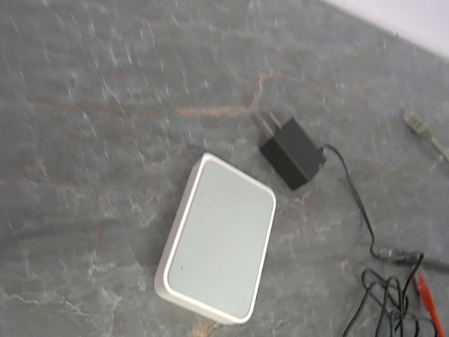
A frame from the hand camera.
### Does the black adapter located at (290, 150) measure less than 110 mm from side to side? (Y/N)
Y.

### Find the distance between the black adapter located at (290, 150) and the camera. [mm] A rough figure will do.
Estimated at 301 mm.

